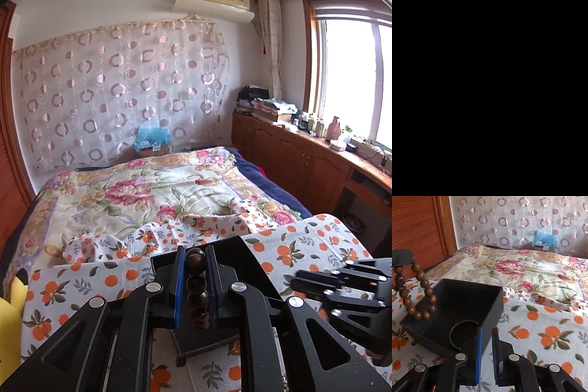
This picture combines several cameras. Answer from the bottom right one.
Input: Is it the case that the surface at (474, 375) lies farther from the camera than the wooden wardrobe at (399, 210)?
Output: no
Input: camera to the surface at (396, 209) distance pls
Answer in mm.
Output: In camera coordinates, the surface at (396, 209) has a depth of 615 millimeters.
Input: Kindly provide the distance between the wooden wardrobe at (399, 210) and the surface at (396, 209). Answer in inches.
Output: The distance of the wooden wardrobe at (399, 210) from the surface at (396, 209) is about 1.2 inches.
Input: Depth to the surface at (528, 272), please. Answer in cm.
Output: The range from the camera to the surface at (528, 272) is 93.5 centimeters.
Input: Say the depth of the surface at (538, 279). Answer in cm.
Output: The distance between the lens and the surface at (538, 279) is 84.2 centimeters.
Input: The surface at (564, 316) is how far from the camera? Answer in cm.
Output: The depth of the surface at (564, 316) is 21.4 centimeters.
